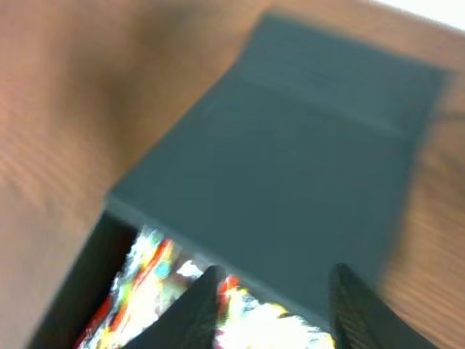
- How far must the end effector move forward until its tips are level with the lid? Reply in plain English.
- The lid lies ahead of the gripper tips, along the gripper axis, by 15.1 centimeters.
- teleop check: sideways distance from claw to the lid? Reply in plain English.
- The side offset from the fingertips to the lid works out to 0.5 centimeters left.
